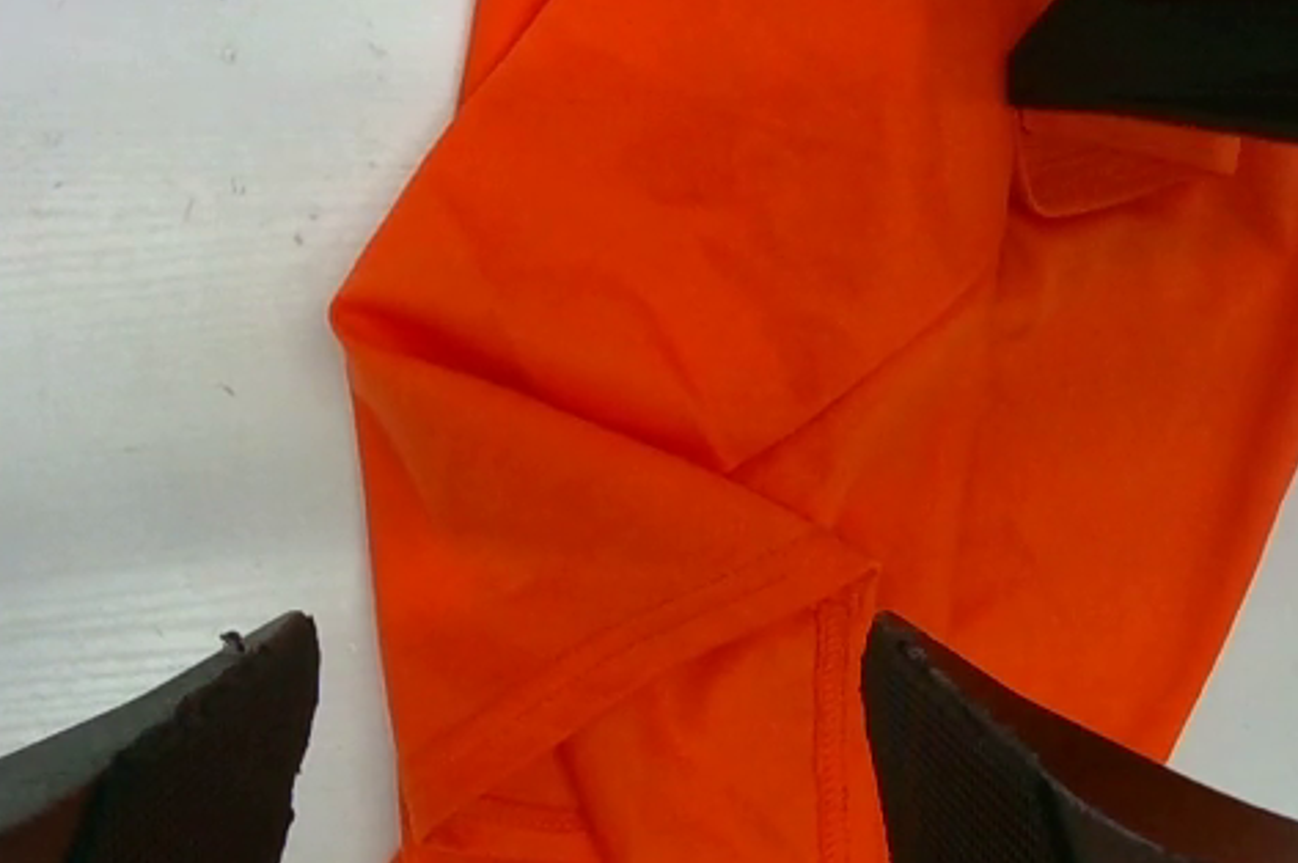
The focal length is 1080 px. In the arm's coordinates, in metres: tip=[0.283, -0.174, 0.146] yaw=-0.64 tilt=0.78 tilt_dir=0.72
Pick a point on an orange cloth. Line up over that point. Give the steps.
Orange cloth: pixel (757, 336)
Where the gripper would land: (499, 572)
Offset right in the image ≈ 0.060 m
Offset up in the image ≈ 0.057 m
Image right, in the arm's axes = (cos(yaw), sin(yaw)) = (cos(-0.64), sin(-0.64)) = (0.802, -0.597)
Image up, in the arm's axes = (-sin(yaw), cos(yaw)) = (0.597, 0.802)
Move = offset right × image right + offset up × image up = 0.060 × (0.802, -0.597) + 0.057 × (0.597, 0.802) = (0.082, 0.010) m
New position = tip + move = (0.283, -0.174) + (0.082, 0.010) = (0.365, -0.164) m
Length of the move = √(0.082² + 0.010²) = 0.083 m
Lined up before the move (within 0.02 m)? 0.083 ≥ 0.02, so no
